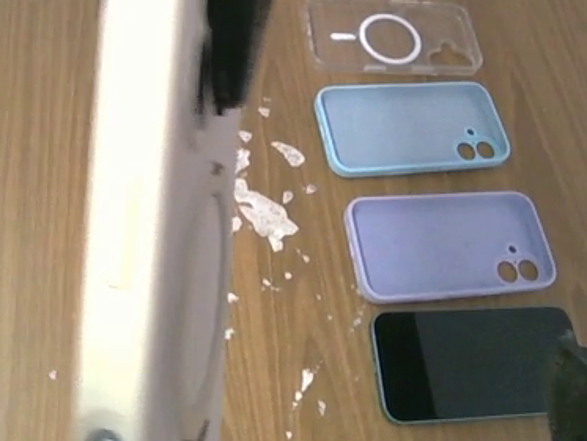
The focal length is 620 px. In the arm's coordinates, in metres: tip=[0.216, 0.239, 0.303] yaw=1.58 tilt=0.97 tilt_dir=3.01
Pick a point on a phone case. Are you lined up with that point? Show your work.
Phone case: pixel (380, 131)
Where the gripper would land if it went straight down: (226, 419)
Error right in the image: about 0.148 m
Error up in the image: about 0.238 m
Image right, in the arm's axes = (cos(yaw), sin(yaw)) = (cos(1.58), sin(1.58)) = (-0.009, 1.000)
Image up, in the arm's axes = (-sin(yaw), cos(yaw)) = (-1.000, -0.009)
Move = error right * image right + error up * image up = 0.148 * (-0.009, 1.000) + 0.238 * (-1.000, -0.009) = (-0.239, 0.146) m
New position = tip + move = (0.216, 0.239) + (-0.239, 0.146) = (-0.023, 0.385) m
Distance to move = sqrt((-0.239)^2 + 0.146^2) = 0.280 m
Lined up (within 0.02 m)? 0.280 >= 0.02, so no
